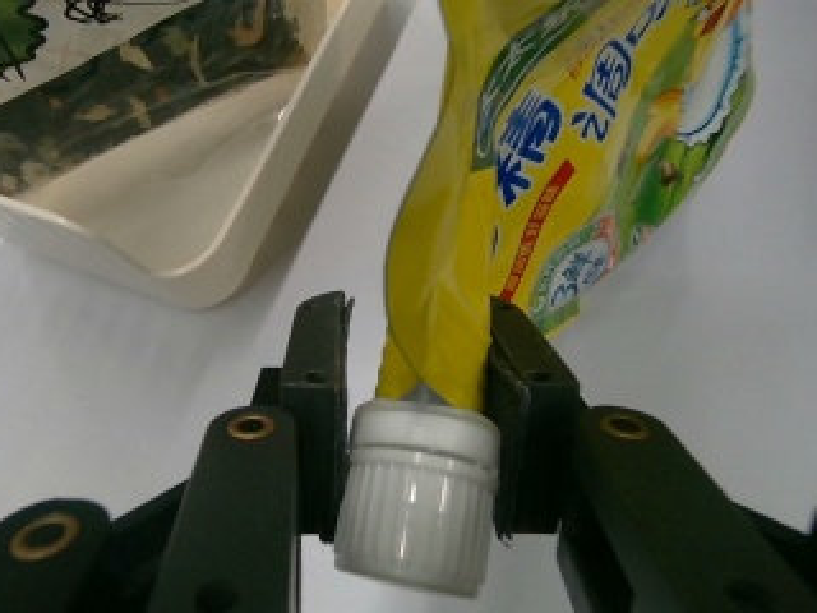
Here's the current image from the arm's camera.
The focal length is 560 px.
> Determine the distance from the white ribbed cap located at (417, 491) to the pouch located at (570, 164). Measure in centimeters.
around 8.7 centimeters
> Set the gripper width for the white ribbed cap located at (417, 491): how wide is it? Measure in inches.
around 0.8 inches
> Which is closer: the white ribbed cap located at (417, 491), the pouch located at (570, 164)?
the white ribbed cap
